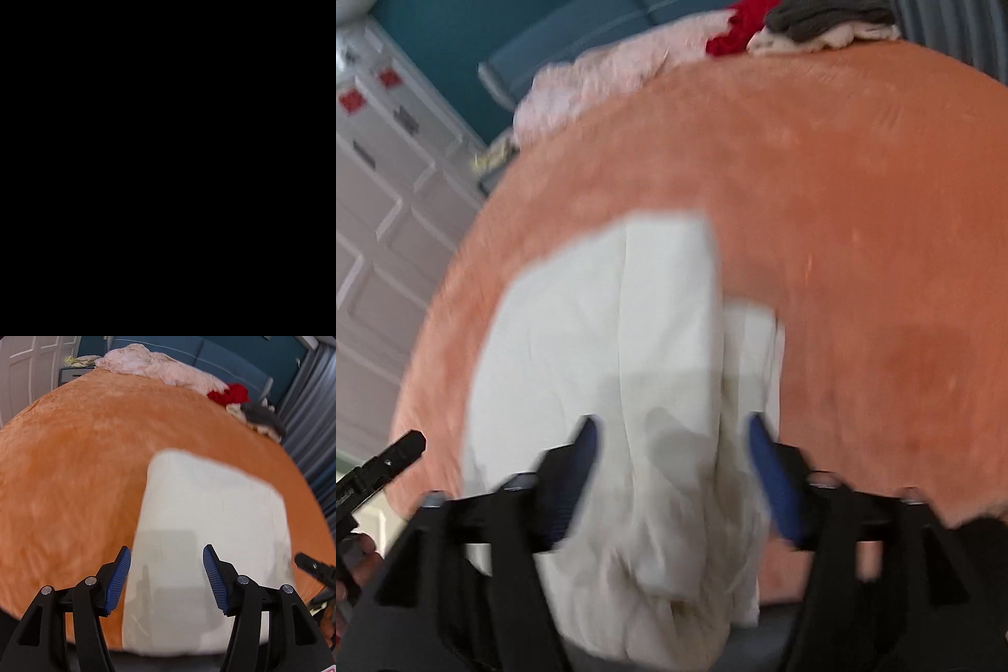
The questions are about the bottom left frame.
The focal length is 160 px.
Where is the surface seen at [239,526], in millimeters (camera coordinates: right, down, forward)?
(103, 32, 214)

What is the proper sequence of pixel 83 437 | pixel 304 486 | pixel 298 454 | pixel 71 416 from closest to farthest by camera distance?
pixel 83 437 < pixel 71 416 < pixel 304 486 < pixel 298 454

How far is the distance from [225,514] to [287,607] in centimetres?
18.1

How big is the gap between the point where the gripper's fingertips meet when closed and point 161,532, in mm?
67

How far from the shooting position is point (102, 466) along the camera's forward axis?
306 millimetres

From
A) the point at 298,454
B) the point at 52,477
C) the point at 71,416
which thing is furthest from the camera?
the point at 298,454

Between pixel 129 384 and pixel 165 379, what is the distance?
0.40m

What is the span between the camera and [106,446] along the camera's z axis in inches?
13.63

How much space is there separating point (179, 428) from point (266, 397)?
1.83 metres

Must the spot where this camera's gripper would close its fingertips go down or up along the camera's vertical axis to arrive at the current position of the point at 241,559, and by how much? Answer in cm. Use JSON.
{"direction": "down", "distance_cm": 3.2}

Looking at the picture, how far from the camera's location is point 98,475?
0.947ft

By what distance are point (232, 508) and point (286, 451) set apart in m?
1.92

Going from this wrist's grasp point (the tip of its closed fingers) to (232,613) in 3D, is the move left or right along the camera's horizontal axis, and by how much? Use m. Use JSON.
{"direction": "right", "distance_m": 0.032}

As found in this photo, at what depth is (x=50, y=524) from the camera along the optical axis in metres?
0.20

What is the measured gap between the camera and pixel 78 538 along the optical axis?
0.21 meters

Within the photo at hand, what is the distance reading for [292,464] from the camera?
0.95 m

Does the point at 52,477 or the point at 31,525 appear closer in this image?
the point at 31,525

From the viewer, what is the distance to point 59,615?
51 mm

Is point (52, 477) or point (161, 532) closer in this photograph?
point (161, 532)

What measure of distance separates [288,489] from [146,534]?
0.72 metres

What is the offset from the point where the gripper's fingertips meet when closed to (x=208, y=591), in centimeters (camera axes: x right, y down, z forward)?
(4.6, 5.9, 2.7)

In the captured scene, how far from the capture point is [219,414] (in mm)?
852

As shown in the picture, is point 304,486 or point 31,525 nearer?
point 31,525

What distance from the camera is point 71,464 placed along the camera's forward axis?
0.28 meters

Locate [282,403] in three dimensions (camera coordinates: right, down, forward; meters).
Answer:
(1.595, -1.423, 1.460)

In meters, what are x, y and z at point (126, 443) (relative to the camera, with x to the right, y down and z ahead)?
(-0.104, -0.155, 0.378)

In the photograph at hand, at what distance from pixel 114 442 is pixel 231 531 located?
0.33 metres
